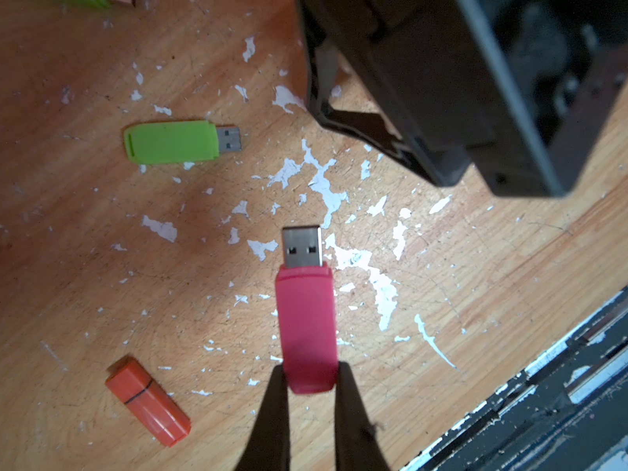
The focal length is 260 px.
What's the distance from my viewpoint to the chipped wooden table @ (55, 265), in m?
0.142

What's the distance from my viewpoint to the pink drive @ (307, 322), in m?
0.082

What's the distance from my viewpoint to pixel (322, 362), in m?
0.085

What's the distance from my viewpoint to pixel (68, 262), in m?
0.142

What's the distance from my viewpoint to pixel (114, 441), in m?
0.165

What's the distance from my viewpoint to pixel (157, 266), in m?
0.149

